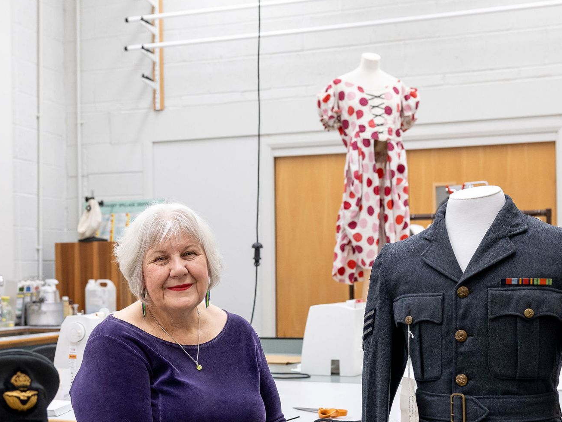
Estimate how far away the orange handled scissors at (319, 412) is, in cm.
225.8
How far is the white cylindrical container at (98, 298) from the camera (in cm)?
527.0
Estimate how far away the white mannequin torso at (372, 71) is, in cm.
361.5
